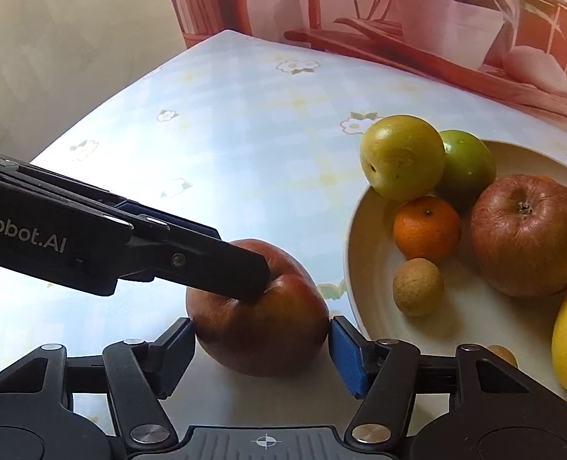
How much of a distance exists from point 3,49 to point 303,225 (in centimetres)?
94.2

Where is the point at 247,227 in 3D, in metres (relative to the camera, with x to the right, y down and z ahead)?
(-0.023, -0.002, 0.241)

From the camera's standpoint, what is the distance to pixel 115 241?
82 mm

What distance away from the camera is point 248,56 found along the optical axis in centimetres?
41.8

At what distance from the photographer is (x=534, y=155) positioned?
0.708ft

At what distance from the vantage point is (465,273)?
0.629 ft

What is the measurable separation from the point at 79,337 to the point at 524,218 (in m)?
0.251

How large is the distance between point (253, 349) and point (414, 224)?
108 mm

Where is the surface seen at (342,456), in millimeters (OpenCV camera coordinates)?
(10, 36, 51)

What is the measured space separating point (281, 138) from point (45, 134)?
90.5cm

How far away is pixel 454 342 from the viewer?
0.168 meters

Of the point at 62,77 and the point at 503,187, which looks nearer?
the point at 503,187

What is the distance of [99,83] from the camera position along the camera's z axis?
862 millimetres

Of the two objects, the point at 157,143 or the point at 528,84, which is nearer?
the point at 157,143

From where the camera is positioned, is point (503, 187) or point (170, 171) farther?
point (170, 171)

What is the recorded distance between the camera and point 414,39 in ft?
1.365

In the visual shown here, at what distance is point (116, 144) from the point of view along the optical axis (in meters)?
0.332

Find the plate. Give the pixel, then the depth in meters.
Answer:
(372, 246), 0.200 meters
